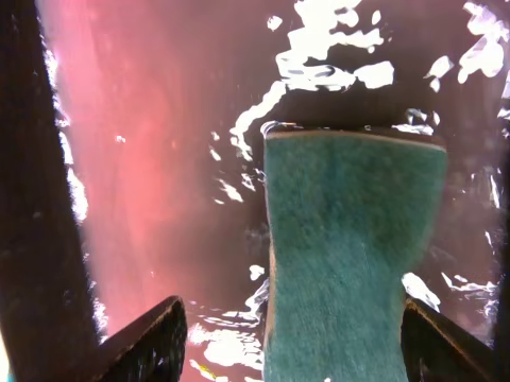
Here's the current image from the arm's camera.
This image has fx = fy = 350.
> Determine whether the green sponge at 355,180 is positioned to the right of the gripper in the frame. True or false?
true
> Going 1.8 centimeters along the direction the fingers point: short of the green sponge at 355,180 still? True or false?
true
